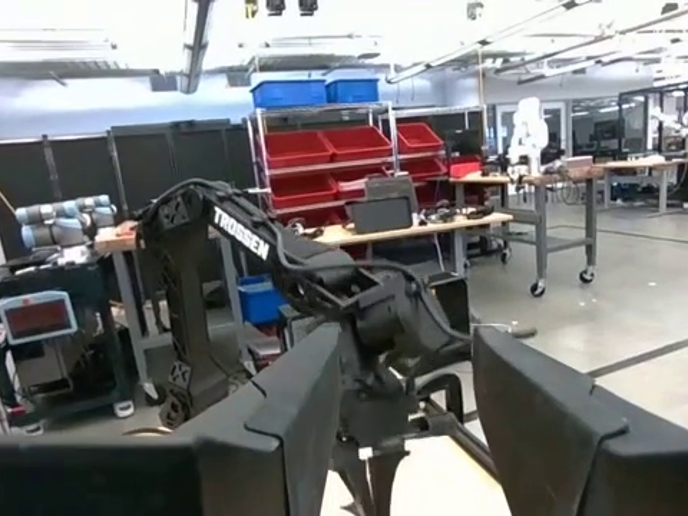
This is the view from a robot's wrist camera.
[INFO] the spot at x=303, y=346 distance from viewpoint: 3.6 in
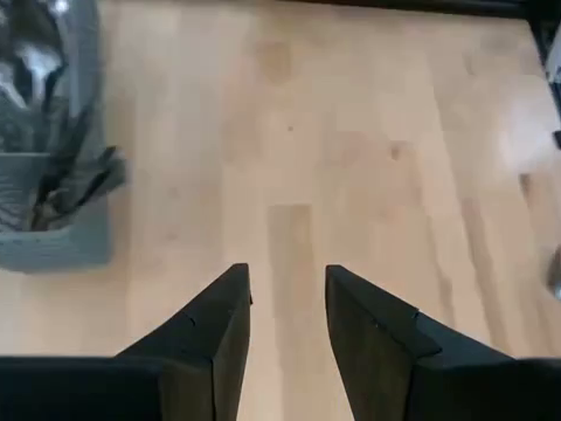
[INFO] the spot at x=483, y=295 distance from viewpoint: 17.1 in
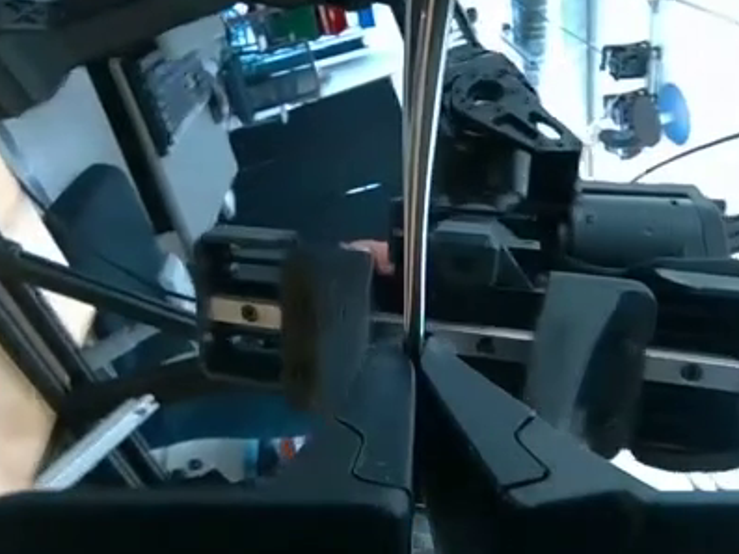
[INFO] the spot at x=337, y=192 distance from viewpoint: 149.5 in
